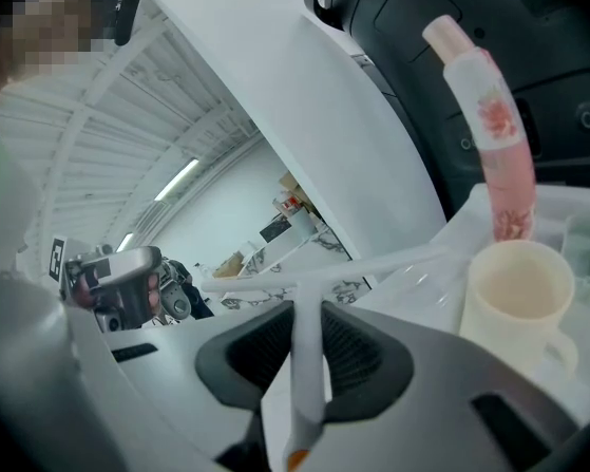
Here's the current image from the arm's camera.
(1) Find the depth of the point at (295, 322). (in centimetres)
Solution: 10.5 cm.
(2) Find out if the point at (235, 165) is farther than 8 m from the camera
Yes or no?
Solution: No.
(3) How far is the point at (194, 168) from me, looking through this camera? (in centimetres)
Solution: 315.5 cm.
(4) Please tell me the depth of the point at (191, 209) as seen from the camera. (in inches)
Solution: 146.0 in.
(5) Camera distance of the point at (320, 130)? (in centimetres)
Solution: 24.8 cm.
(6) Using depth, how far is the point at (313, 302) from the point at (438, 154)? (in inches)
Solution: 16.5 in.
